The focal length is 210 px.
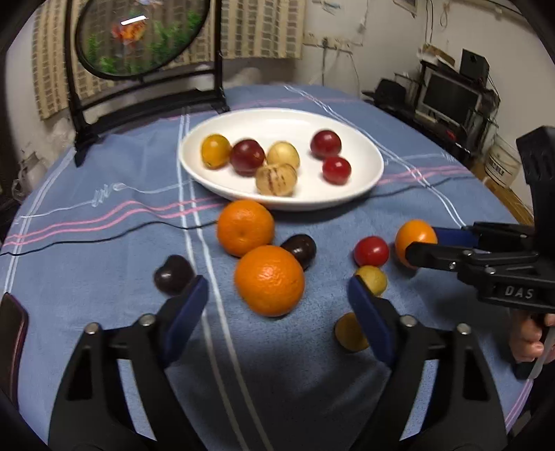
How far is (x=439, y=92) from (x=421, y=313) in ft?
5.138

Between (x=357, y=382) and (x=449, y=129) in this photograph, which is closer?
(x=357, y=382)

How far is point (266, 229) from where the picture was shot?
0.153 m

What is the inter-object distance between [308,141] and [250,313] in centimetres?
25.8

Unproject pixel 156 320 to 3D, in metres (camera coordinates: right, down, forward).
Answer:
(-0.047, 0.039, 0.067)

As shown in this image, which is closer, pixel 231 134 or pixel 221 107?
pixel 231 134

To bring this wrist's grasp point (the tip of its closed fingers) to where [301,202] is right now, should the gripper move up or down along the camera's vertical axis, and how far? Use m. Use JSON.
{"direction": "up", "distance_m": 0.049}

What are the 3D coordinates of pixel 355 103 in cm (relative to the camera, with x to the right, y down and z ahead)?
(20.9, -31.2, 48.4)

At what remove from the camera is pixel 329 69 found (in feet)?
3.283

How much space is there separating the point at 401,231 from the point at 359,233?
0.149ft

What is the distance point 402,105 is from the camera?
0.963m

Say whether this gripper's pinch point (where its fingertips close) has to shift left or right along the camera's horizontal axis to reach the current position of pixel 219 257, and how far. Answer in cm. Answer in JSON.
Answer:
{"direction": "left", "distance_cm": 4.5}

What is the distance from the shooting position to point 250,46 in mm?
742

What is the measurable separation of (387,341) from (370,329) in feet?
0.052

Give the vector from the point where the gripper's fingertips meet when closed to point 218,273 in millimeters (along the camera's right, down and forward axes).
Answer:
(-44, 5, 21)

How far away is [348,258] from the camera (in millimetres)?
173

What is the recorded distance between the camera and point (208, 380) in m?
0.097

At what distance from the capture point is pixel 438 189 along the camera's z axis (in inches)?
9.64

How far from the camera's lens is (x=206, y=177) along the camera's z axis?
219 millimetres

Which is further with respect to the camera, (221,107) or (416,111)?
(416,111)

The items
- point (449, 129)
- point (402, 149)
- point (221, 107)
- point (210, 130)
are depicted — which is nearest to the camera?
point (210, 130)

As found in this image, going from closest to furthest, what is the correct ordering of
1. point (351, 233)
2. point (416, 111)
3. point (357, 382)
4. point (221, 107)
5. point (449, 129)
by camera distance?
point (357, 382) < point (351, 233) < point (221, 107) < point (449, 129) < point (416, 111)

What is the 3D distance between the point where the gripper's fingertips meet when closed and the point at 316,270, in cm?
4.5

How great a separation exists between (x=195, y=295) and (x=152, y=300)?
0.237 ft

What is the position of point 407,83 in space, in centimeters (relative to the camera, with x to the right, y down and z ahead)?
(86.8, -92.0, 101.3)

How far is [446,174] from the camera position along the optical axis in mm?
276

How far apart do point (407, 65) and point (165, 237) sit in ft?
5.760
